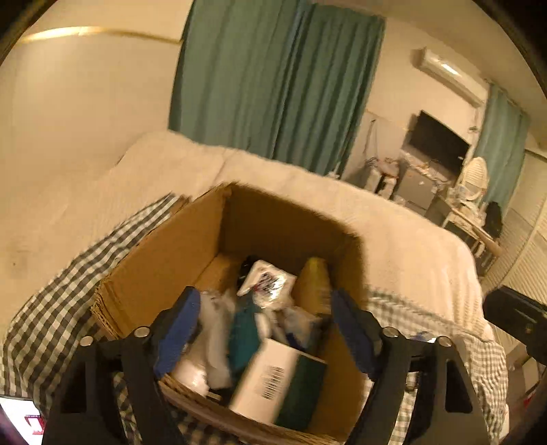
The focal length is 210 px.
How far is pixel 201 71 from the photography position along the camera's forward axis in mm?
821

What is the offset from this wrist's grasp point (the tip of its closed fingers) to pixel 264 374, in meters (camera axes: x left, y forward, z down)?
(0.001, 0.035, 0.097)

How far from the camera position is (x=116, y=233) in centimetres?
28.6

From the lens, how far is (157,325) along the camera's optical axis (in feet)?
0.248

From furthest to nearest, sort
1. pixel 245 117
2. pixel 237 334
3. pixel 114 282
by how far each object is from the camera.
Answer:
pixel 245 117 → pixel 237 334 → pixel 114 282

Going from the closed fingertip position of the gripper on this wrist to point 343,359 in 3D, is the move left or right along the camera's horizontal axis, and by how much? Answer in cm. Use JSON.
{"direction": "right", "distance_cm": 7.5}

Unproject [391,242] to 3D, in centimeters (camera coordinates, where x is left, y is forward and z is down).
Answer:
(-30.2, 44.1, 2.0)

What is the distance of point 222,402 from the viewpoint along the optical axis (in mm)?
163

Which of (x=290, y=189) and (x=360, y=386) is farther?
(x=290, y=189)

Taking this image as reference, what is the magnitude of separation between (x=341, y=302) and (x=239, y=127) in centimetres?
165.6

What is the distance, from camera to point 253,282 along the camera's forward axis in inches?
11.66

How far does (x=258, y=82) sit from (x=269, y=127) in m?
0.680

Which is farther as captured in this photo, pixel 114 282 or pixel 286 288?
pixel 286 288

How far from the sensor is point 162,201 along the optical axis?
0.388m

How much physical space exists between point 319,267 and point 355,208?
0.288 meters

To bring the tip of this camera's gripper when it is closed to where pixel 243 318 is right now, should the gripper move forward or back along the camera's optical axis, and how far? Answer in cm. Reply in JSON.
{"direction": "forward", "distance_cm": 8.7}

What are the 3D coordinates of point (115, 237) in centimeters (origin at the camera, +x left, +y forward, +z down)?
(24.5, 28.0, 0.5)

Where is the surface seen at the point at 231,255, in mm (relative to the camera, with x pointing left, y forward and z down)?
(59, 369, 37)

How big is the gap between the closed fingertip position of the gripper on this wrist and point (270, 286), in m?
0.168

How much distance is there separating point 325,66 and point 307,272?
7.578ft

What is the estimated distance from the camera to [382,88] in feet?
4.929

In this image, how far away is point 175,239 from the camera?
228mm

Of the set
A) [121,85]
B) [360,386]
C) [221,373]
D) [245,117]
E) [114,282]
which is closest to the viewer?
[360,386]

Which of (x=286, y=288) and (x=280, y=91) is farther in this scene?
(x=280, y=91)

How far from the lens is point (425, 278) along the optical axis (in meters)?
0.394

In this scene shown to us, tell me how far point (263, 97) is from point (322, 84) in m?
0.697

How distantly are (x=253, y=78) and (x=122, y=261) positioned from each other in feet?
5.523
